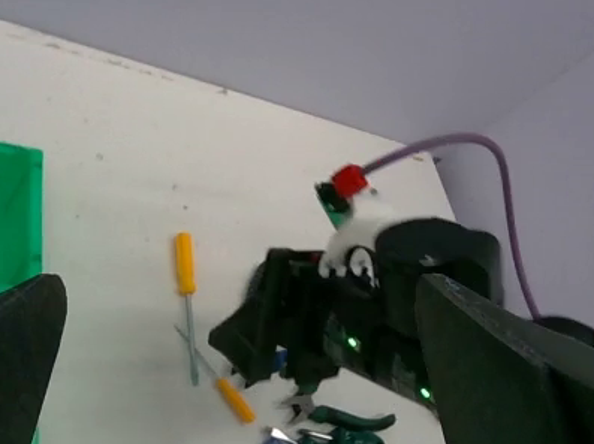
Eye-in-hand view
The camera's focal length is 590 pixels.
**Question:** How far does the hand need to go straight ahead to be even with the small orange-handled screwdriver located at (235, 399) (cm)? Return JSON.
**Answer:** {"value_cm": 13.8}

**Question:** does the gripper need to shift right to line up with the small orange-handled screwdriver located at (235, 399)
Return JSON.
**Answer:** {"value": false}

